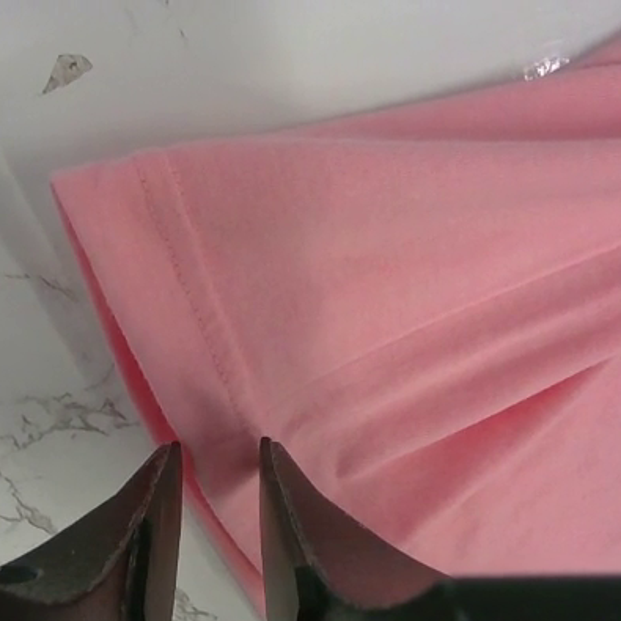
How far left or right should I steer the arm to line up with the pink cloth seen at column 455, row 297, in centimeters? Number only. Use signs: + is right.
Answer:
6.2
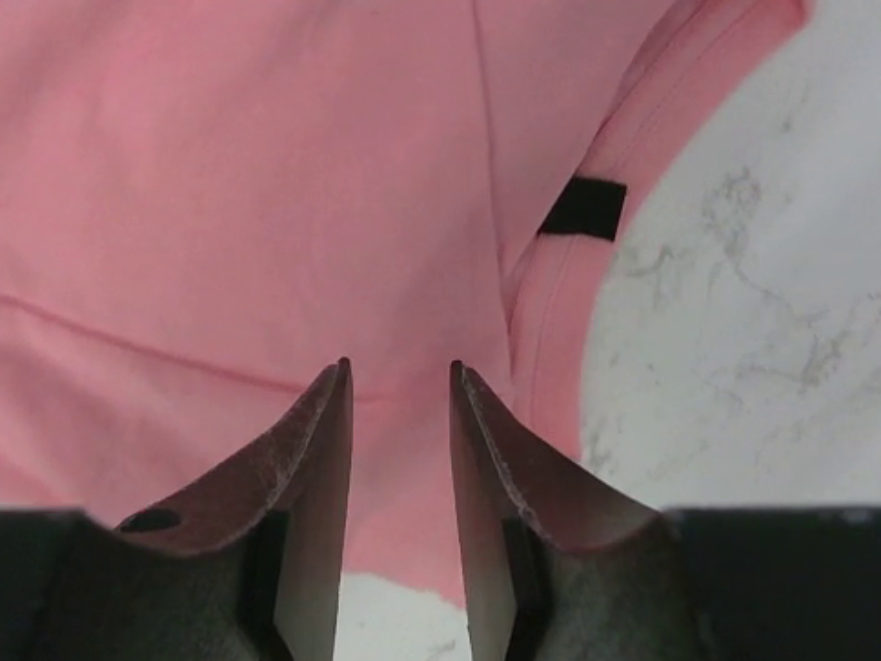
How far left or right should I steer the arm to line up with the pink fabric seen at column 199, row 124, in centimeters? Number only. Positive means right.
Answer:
-4.9
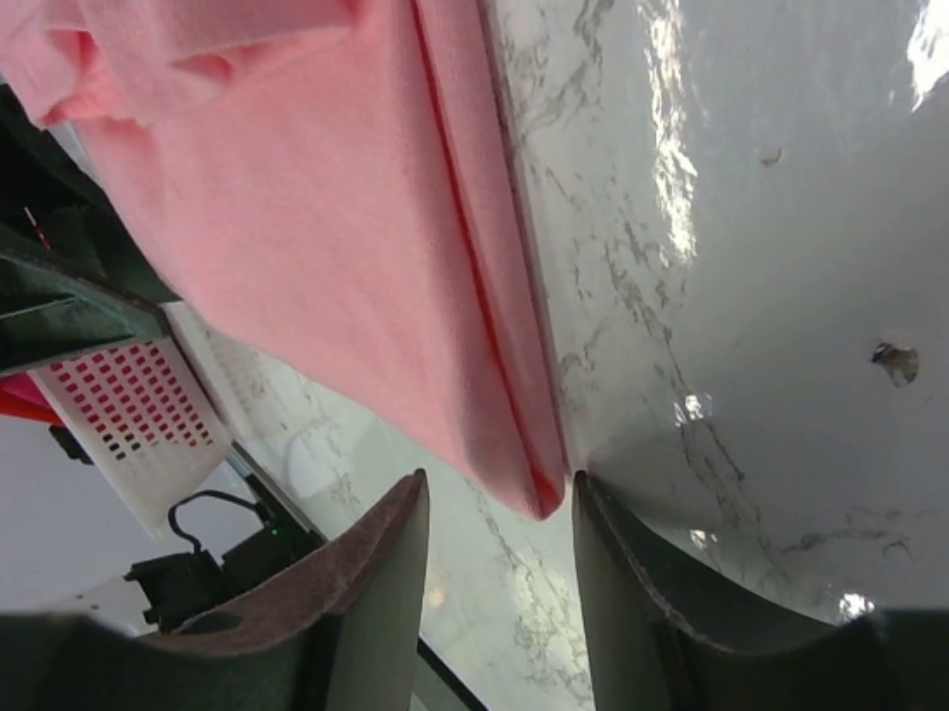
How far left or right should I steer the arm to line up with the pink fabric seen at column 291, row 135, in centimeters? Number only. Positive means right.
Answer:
-4.4
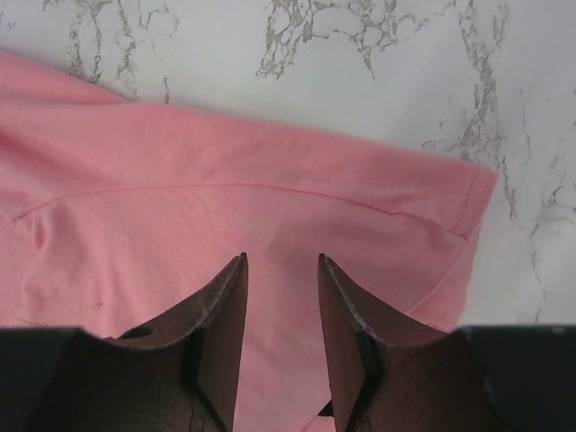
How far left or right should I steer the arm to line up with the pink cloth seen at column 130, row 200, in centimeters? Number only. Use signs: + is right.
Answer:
-7.5
